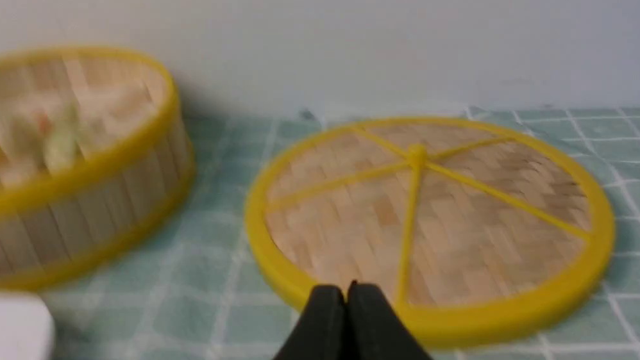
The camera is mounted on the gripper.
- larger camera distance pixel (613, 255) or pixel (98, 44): pixel (98, 44)
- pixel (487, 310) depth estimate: 327 mm
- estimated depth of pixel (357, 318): 99 mm
